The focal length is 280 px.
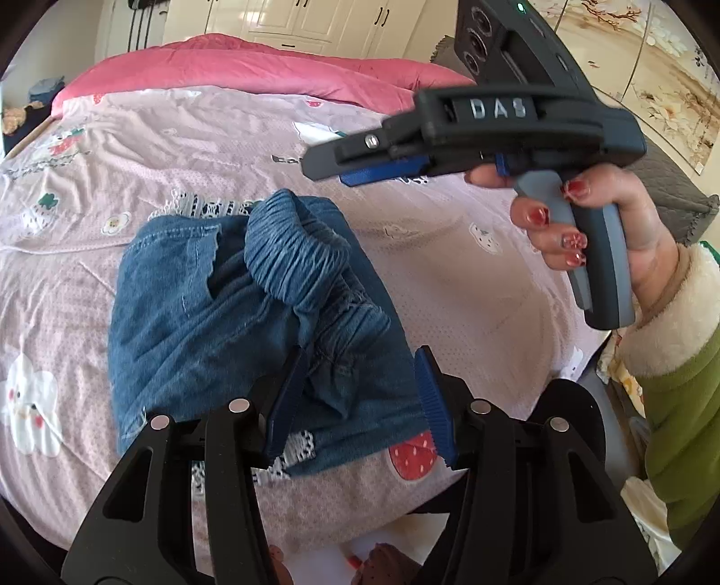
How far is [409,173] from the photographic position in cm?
16.3

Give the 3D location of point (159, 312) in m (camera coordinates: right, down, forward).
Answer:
(-0.099, 0.013, 0.110)

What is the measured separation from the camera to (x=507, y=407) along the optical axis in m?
0.210

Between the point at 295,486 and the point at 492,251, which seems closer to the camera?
the point at 295,486

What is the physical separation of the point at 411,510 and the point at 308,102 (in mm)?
739

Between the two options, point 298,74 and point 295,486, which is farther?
point 298,74

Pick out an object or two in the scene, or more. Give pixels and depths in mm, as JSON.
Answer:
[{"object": "pink quilt", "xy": [233, 67], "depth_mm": 483}, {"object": "elastic waistband", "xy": [296, 253], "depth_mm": 128}, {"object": "pink bed sheet", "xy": [450, 253], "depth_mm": 303}]

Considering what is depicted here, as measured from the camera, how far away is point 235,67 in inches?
19.12

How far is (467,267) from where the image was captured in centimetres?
29.5

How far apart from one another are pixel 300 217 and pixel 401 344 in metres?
0.102

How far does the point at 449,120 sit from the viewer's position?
77 millimetres

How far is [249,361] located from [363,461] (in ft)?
0.327

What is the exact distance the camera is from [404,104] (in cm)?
71.3

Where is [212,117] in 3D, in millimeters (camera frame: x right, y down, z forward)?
(-273, -314, 390)

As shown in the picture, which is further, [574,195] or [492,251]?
[492,251]

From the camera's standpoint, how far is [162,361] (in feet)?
0.336

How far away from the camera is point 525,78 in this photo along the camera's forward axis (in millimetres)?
89

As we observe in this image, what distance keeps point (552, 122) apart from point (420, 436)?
0.636 ft
